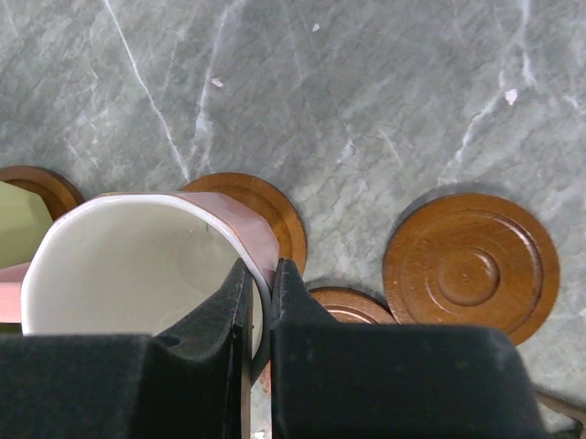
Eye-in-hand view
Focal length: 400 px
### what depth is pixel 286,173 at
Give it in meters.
Approx. 0.28 meters

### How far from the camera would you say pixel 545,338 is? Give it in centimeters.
Approx. 27 centimeters

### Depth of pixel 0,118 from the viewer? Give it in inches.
Approx. 12 inches

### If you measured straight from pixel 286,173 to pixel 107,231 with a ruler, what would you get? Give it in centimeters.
Approx. 15 centimeters

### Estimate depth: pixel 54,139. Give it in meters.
Approx. 0.30 meters

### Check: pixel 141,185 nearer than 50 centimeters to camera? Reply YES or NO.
YES

